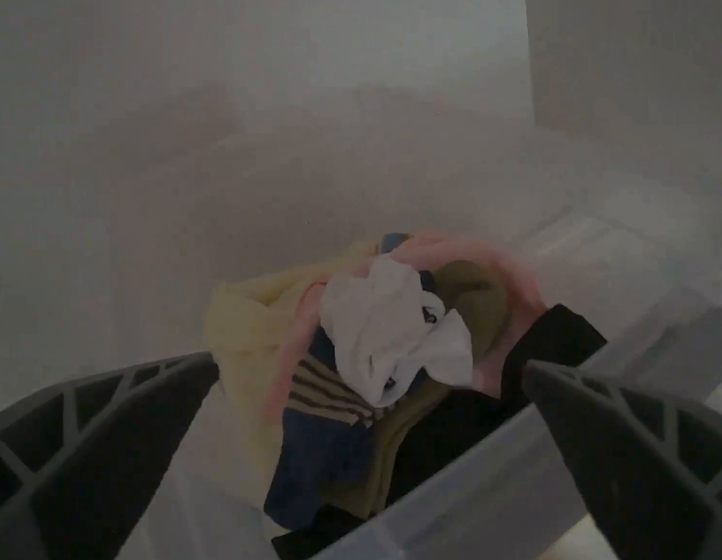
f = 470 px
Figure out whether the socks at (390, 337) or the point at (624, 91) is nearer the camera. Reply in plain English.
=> Of the point at (624, 91) and the socks at (390, 337), the shallower in depth is the socks at (390, 337).
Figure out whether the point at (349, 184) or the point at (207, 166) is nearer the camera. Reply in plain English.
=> Of the point at (207, 166) and the point at (349, 184), the shallower in depth is the point at (207, 166).
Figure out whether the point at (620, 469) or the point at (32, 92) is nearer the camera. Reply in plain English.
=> Of the point at (32, 92) and the point at (620, 469), the shallower in depth is the point at (620, 469).
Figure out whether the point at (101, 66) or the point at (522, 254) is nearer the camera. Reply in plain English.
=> Of the point at (522, 254) and the point at (101, 66), the shallower in depth is the point at (101, 66).
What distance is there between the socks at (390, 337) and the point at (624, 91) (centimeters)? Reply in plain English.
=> Measured point to point, the socks at (390, 337) and the point at (624, 91) are 54.6 cm apart.
